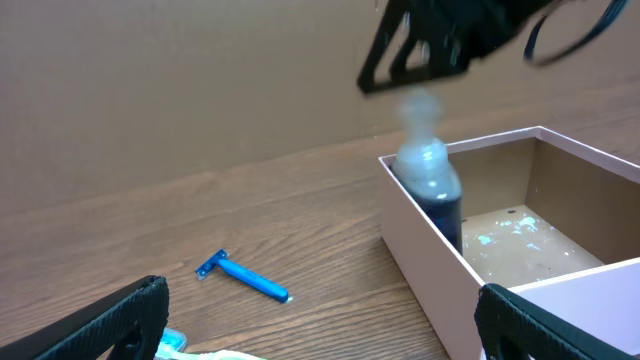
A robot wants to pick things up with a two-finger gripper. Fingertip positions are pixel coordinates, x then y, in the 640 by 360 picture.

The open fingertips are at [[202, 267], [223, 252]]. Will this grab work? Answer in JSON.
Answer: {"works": false, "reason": "finger_hits_object"}

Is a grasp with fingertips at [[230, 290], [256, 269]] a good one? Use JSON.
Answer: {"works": true}

